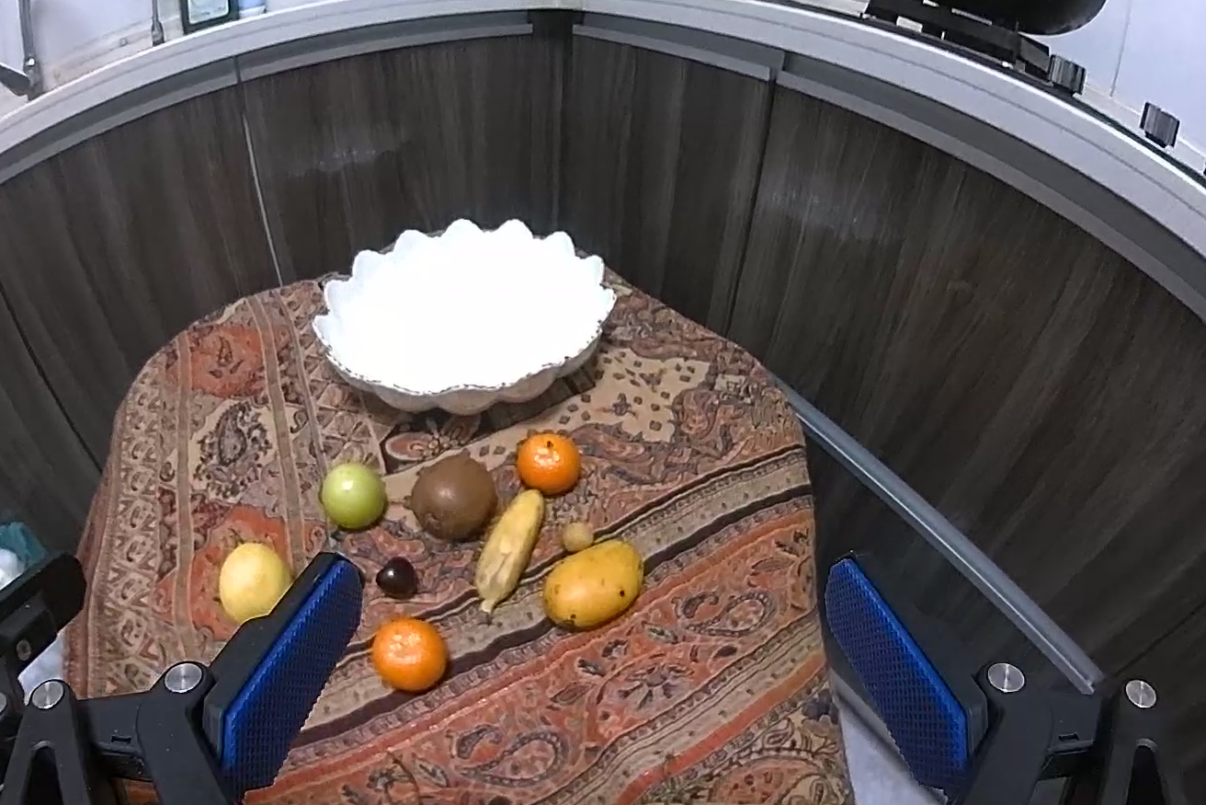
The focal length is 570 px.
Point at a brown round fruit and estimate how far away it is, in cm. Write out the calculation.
Position in the image: (454, 496)
Edges: (418, 472), (488, 524)
Apparent span = √((488 - 418)² + (524 - 472)²) = 87 px
Physical span ≈ 6.1 cm
Distance = focal length × physical span / apparent span = 570 × 6.1 / 87 = 40.0 cm
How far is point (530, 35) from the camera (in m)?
0.677
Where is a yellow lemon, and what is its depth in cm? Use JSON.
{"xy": [251, 582], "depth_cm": 29.9}
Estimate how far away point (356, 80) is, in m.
0.586
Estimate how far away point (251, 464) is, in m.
0.426
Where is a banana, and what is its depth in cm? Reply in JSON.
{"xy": [507, 550], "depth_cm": 36.3}
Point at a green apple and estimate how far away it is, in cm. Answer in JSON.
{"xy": [354, 492], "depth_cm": 37.7}
